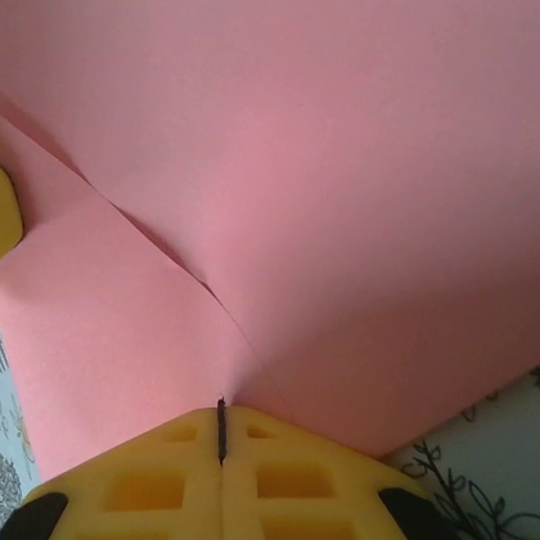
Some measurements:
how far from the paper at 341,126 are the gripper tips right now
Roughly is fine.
6 cm
